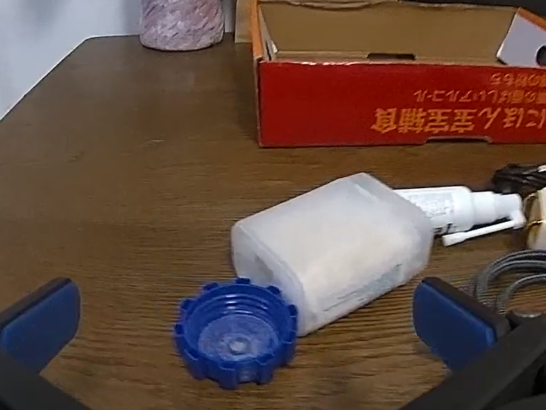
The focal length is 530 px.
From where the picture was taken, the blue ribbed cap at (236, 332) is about 8.8 inches away.
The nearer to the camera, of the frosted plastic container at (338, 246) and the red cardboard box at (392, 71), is the frosted plastic container.
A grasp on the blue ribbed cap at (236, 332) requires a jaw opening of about 2.1 inches.
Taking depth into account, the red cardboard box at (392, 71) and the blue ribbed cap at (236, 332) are 9.0 inches apart.
